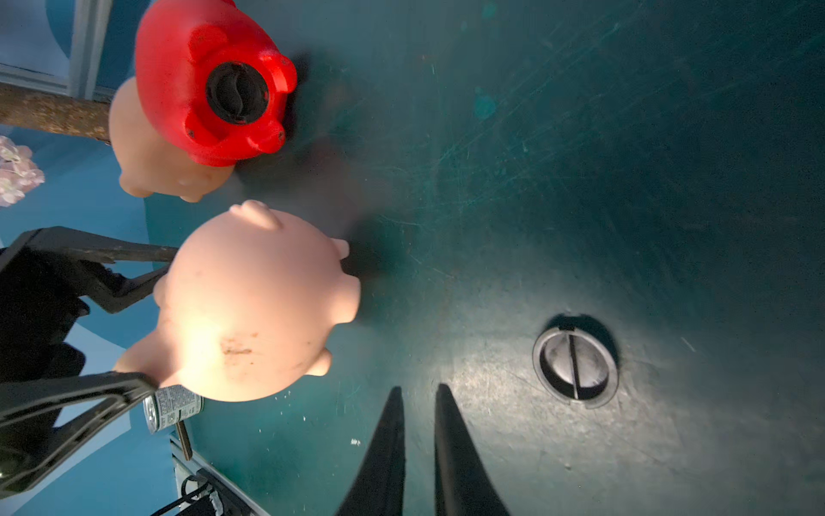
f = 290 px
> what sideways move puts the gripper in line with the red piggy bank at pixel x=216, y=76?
left: 14.6 cm
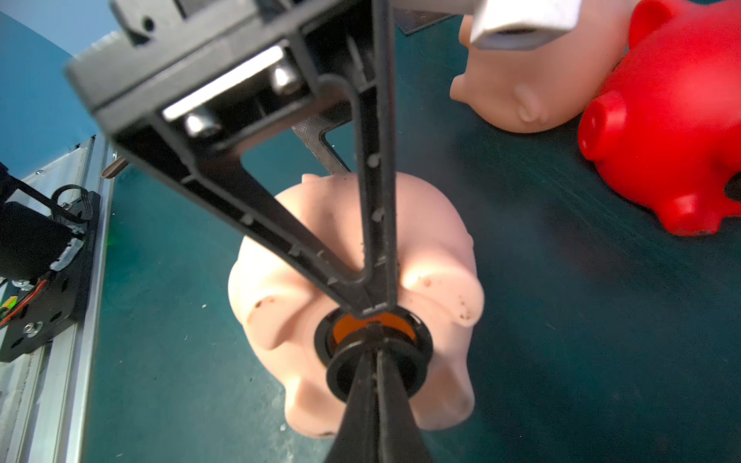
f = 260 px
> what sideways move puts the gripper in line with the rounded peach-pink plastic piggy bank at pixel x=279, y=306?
left: 3.2 cm
